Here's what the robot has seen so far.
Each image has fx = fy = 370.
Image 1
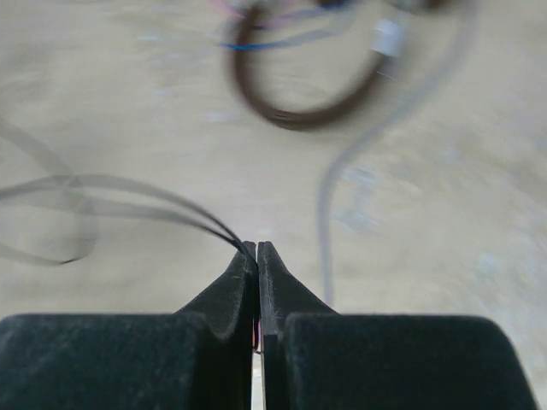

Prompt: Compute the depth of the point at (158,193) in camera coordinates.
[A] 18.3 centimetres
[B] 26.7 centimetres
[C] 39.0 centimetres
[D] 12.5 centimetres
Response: [C]

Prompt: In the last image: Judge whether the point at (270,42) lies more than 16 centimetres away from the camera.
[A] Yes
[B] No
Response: [A]

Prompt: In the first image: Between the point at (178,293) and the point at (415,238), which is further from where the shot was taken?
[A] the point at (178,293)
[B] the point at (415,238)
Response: [A]

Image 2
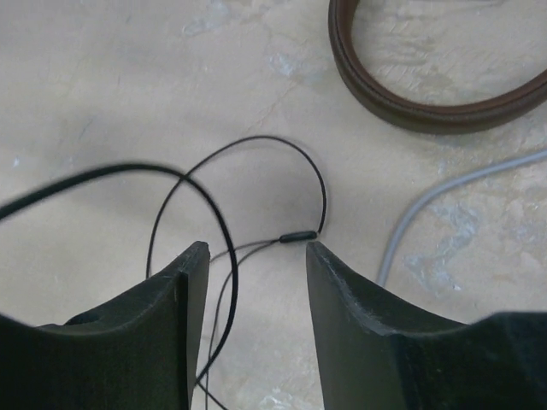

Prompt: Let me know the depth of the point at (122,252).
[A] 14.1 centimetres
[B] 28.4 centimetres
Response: [B]

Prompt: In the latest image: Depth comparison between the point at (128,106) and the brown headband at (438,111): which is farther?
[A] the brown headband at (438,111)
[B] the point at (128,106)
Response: [B]

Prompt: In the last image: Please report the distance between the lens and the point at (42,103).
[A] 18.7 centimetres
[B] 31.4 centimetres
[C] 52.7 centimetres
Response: [B]

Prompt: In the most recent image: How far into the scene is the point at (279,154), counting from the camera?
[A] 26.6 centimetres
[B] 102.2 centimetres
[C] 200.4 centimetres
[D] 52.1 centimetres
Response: [A]

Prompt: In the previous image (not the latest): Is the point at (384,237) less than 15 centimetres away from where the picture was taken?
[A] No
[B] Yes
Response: [A]

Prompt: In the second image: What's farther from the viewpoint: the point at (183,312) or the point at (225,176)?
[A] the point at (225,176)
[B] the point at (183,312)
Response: [A]

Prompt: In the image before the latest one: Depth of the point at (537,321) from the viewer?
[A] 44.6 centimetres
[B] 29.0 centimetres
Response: [B]

